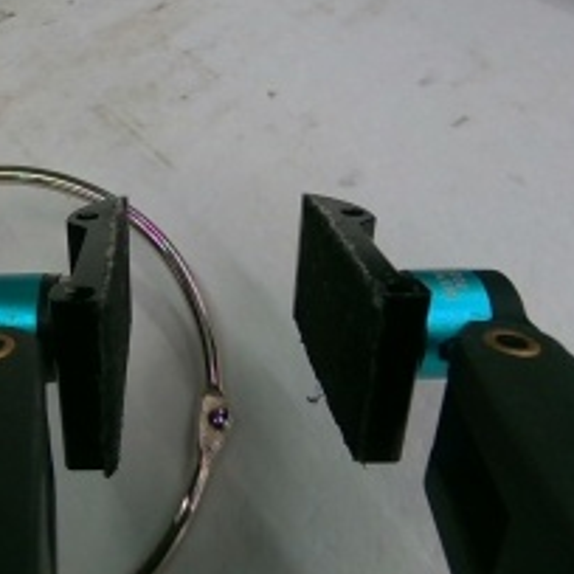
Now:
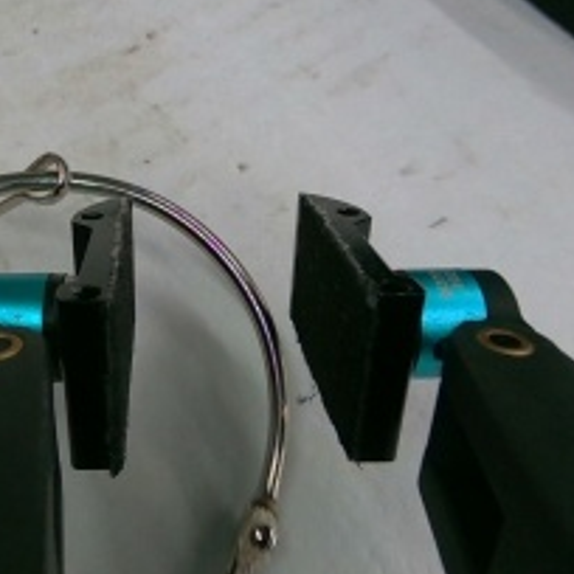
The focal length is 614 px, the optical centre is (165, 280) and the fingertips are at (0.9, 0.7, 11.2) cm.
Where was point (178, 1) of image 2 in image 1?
out of view
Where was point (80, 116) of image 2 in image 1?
[118, 67]
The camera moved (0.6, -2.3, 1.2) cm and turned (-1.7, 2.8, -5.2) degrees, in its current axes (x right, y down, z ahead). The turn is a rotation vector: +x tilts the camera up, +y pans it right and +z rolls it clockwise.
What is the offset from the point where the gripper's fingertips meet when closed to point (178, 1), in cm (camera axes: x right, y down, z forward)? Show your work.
In image 1: out of view, so can't triangulate
Depth by eye ≈ 16.7 cm
Right of the camera = (x - centre x) · depth / focal length = (178 - 165) · 16.7 / 614 = 0.4 cm
Down from the camera = (y - centre y) · depth / focal length = (1 - 280) · 16.7 / 614 = -7.6 cm
Offset = (right, down, depth) - fingertips = (0.4, -7.6, 16.7) - (0.9, 0.7, 11.2) = (-0.5, -8.3, 5.5) cm
Between the fingers? no
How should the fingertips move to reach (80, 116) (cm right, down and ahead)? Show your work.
In image 1: (118, 67)
Lens distortion: small
With the camera's turn undone = (118, 67) rotated by (1.7, -2.8, 5.2) degrees = (108, 41)
Shift in y = 41 - 116 = -75 px
Pixels from centre = 41 - 280 = -239 px
Depth = (focal length · move down - pixels from centre · move ahead) / shift = (614 · (-2.3) - (-239) · 1.2) / (-75) = (-1412.2 - (-286.8)) / (-75) = -1125.4 / (-75) = 15.0 cm
Right of the camera = (x - centre x) · depth / focal length = (80 - 165) · 15.0 / 614 = -2.1 cm
Down from the camera = (y - centre y) · depth / focal length = (116 - 280) · 15.0 / 614 = -4.0 cm
Offset = (right, down, depth) - fingertips = (-2.1, -4.0, 15.0) - (0.9, 0.7, 11.2) = (-3.0, -4.7, 3.8) cm
Between the fingers? no
